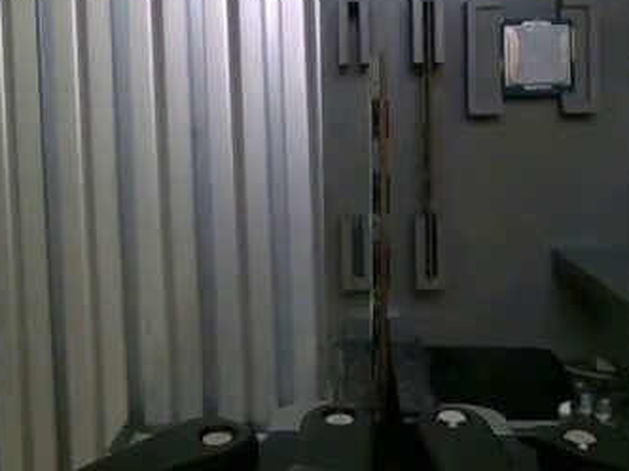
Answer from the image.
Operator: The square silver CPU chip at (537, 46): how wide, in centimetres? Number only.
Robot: 3.4
